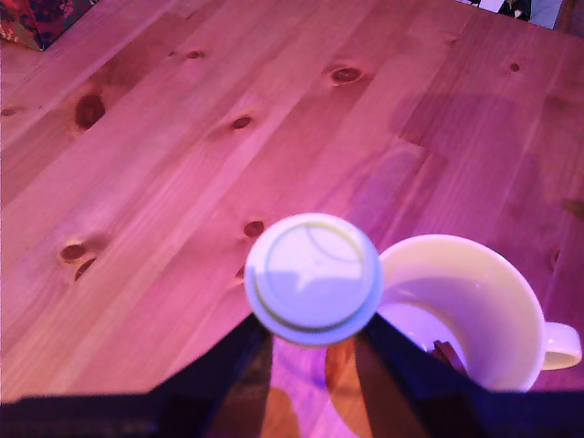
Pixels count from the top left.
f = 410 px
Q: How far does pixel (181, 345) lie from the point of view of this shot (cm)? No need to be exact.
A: That's 26 cm.
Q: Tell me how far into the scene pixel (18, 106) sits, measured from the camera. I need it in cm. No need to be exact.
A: Roughly 37 cm.
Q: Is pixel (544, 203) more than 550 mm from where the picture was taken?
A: no
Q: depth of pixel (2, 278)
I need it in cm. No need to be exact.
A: Estimated at 29 cm.
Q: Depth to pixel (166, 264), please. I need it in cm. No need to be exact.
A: Depth: 29 cm.
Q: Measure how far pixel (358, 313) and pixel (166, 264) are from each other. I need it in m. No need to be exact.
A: That's roughly 0.22 m.
